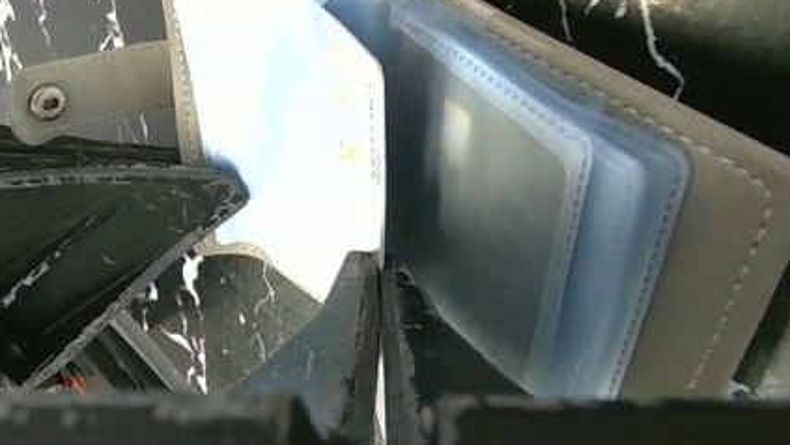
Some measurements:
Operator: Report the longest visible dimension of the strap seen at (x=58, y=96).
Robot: around 4.2 cm
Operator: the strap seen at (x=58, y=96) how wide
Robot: around 1.7 cm
